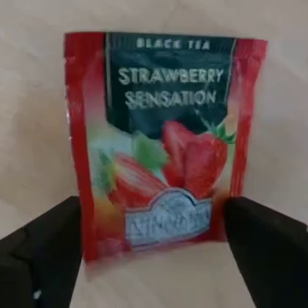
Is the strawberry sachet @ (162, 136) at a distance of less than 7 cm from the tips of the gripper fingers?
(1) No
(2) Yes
(2)
